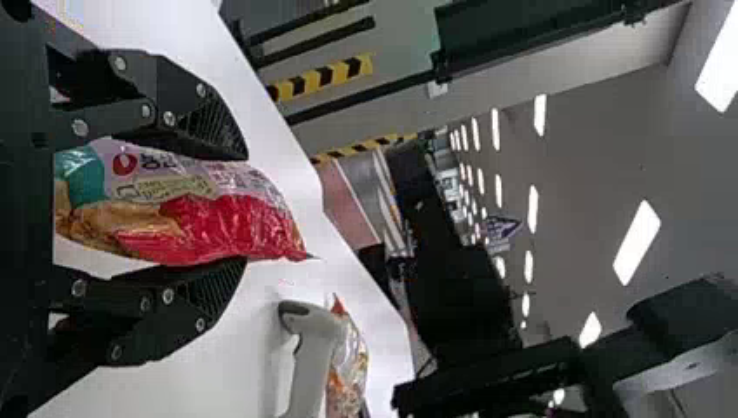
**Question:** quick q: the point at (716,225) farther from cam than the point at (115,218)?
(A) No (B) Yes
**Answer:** B

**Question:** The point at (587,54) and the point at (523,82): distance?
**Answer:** 0.4 m

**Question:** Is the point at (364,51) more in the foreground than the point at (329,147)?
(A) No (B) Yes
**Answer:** B

